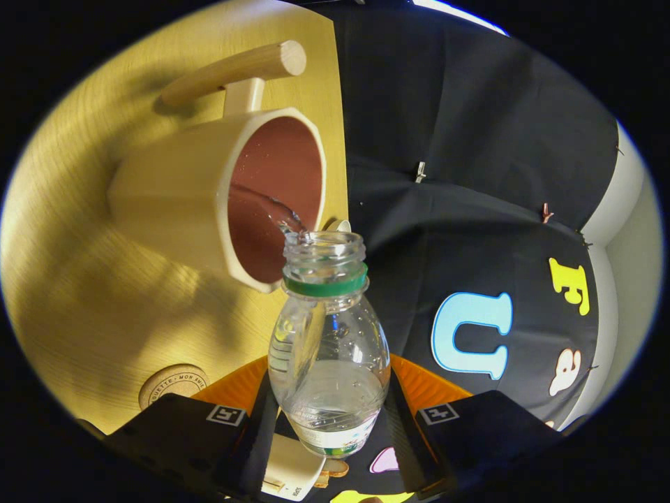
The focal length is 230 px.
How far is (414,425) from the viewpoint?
59 mm

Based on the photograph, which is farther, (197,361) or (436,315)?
(436,315)

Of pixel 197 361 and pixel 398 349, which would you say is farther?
pixel 398 349

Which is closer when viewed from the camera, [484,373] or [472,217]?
[484,373]

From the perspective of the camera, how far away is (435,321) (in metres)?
0.57

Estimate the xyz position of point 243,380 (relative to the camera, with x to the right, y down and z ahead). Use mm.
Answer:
(-48, 77, 95)

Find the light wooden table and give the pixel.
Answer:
[92,293]

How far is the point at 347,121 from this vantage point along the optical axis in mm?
884

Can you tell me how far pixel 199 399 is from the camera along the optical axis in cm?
6.9

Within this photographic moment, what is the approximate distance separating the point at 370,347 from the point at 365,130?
1.06m

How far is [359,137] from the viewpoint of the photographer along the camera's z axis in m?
0.94

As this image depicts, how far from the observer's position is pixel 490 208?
34.06 inches

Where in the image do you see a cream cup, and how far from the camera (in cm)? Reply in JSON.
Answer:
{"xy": [217, 195], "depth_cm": 4.4}

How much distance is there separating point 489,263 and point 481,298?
17.8 centimetres

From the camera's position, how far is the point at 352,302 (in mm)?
94

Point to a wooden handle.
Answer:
(234,70)

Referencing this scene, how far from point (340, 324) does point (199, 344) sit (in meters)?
0.17

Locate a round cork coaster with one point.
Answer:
(173, 385)

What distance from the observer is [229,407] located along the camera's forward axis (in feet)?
0.21

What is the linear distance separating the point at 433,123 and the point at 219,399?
1089 millimetres

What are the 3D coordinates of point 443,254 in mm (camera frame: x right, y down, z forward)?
(374, 9, 728)

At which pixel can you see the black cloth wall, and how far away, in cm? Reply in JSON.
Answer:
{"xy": [482, 161], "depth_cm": 79.3}

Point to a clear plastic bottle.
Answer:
(329,362)
